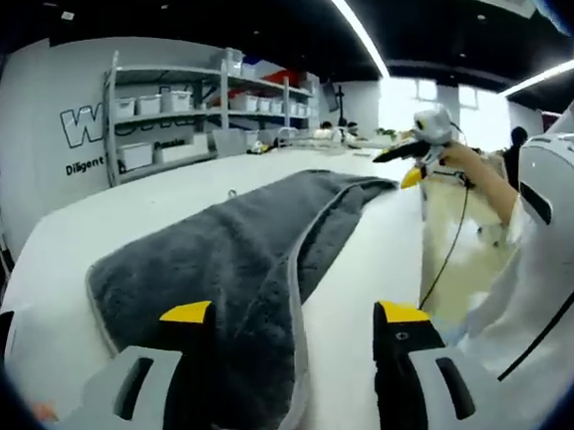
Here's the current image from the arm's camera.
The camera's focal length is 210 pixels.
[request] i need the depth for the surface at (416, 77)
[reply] Maybe 4028 millimeters.
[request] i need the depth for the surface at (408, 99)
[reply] Maybe 4493 millimeters.
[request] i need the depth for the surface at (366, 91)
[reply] Maybe 5152 millimeters.
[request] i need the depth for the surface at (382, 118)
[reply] Maybe 5183 millimeters.
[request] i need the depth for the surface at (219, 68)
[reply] Maybe 2444 millimeters.
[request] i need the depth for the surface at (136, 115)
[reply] Maybe 1593 millimeters.
